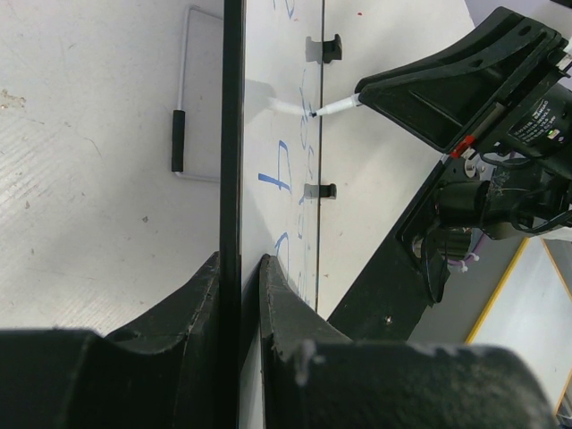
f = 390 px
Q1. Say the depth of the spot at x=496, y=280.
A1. Roughly 26.2 inches

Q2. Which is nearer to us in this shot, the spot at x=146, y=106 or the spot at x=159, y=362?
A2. The spot at x=159, y=362

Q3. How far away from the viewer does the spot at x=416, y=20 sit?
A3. Roughly 21.0 inches

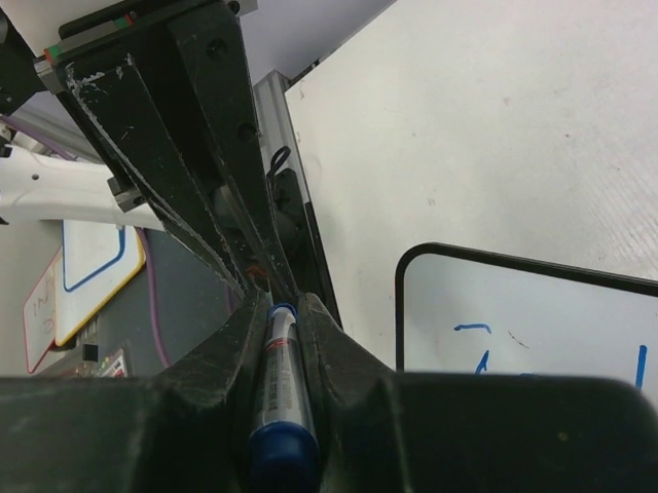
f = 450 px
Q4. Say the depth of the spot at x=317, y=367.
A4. Roughly 3.3 inches

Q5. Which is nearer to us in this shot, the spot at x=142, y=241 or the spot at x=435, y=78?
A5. The spot at x=435, y=78

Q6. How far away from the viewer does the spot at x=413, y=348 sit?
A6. Roughly 10.9 inches

